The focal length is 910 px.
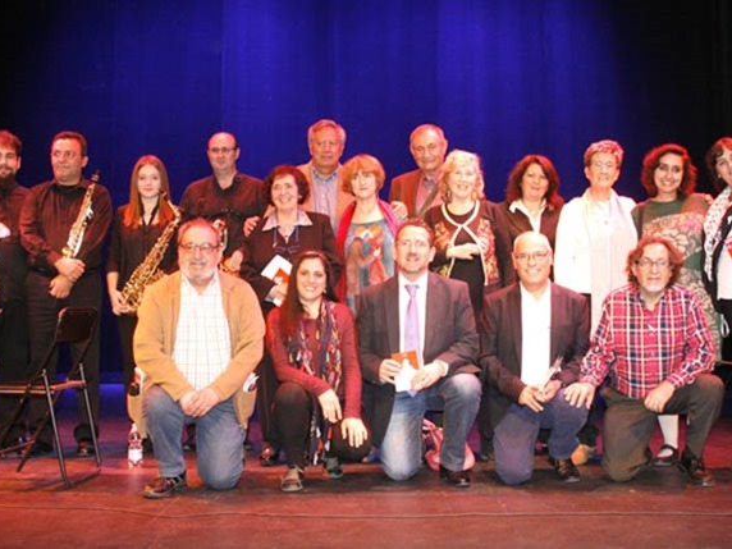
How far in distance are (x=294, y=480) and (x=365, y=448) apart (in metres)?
0.36

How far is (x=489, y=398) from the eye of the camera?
456cm

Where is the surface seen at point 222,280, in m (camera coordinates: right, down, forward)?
(-0.70, 0.03, 4.45)

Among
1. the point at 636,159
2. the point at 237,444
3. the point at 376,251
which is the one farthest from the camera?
the point at 636,159

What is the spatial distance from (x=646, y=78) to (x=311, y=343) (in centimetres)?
488

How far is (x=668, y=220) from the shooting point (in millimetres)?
4950

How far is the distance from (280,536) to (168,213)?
8.08ft

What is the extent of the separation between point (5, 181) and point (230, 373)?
7.19 feet

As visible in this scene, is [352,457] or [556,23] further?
[556,23]

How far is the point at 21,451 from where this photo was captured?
522 centimetres

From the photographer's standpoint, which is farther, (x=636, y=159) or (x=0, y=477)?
(x=636, y=159)

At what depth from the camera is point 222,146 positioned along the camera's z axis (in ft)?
18.0

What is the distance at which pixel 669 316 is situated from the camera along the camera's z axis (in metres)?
4.43

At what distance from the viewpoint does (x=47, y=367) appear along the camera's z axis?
4892mm

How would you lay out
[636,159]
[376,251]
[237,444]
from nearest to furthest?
1. [237,444]
2. [376,251]
3. [636,159]

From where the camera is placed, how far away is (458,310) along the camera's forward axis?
178 inches

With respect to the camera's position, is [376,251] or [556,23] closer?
[376,251]

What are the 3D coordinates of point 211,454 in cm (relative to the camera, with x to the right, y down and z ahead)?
(-72, 85, 430)

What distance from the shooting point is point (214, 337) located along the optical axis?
14.3 ft

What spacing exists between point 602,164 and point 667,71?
3.37 m

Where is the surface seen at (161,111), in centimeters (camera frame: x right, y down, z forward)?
(-187, -149, 842)

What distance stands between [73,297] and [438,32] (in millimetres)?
4234

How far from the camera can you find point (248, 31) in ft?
27.1
